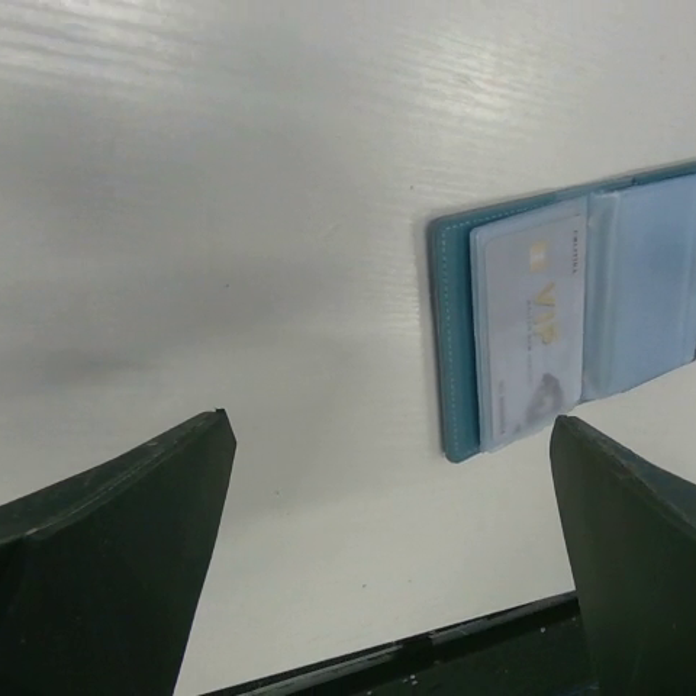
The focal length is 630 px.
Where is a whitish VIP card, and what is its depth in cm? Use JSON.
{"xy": [529, 245], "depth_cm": 24.4}
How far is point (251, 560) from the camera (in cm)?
24.0
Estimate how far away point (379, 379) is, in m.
0.24
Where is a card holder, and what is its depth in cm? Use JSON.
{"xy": [654, 260], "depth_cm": 28.4}
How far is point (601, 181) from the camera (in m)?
0.27
